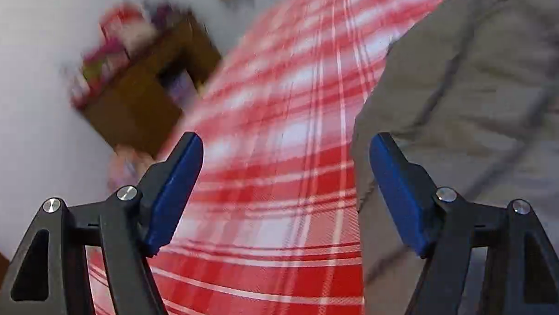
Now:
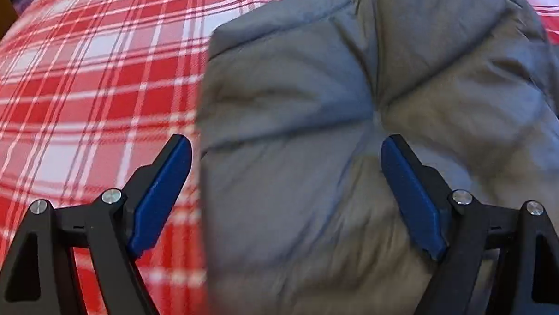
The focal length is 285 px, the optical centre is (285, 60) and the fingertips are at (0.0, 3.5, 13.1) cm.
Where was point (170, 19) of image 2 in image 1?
[350, 98]
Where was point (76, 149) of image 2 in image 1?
[291, 220]
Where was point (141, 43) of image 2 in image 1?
[331, 126]
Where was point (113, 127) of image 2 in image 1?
[323, 201]
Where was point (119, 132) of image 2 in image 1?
[329, 203]
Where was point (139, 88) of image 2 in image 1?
[341, 167]
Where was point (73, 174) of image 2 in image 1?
[291, 239]
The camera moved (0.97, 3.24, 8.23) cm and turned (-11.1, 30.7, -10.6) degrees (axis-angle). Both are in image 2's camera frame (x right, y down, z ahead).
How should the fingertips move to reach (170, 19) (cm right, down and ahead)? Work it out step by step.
Match in image 1: (350, 98)
Lens distortion: too large to triangulate
Depth by eye ≈ 33.9 cm
Right of the camera ≈ -14.7 cm
Down from the camera ≈ -5.1 cm
From the fingertips = (right, down, depth) − fingertips = (-14.7, -5.1, 33.9) − (0.0, 3.5, 13.1) = (-14.7, -8.6, 20.8) cm
Would the fingertips close on that exact spot? no
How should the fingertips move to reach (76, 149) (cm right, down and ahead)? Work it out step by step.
Match in image 1: (291, 220)
Lens distortion: too large to triangulate
Depth by eye ≈ 19.5 cm
Right of the camera ≈ -18.8 cm
Down from the camera ≈ 8.1 cm
From the fingertips = (right, down, depth) − fingertips = (-18.8, 8.1, 19.5) − (0.0, 3.5, 13.1) = (-18.8, 4.6, 6.4) cm
Would the fingertips close on that exact spot? no
